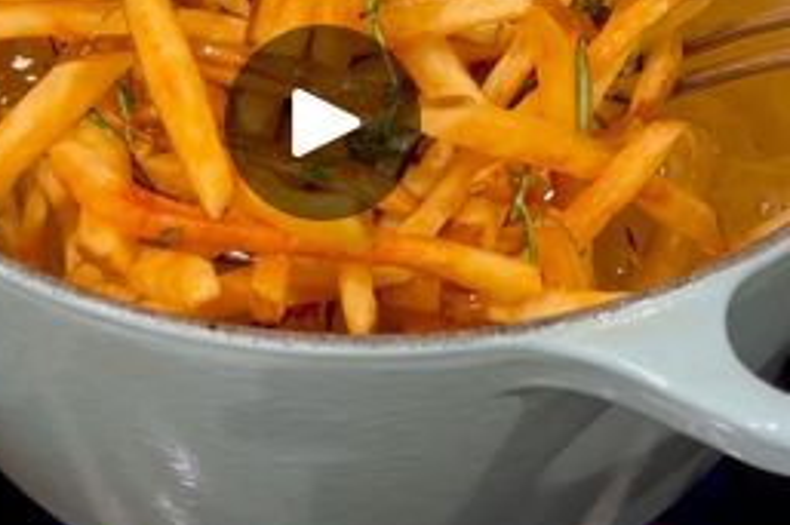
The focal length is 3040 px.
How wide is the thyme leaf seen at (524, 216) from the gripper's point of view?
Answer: 0.3 in
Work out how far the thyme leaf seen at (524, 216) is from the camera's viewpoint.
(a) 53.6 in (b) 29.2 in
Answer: (b) 29.2 in
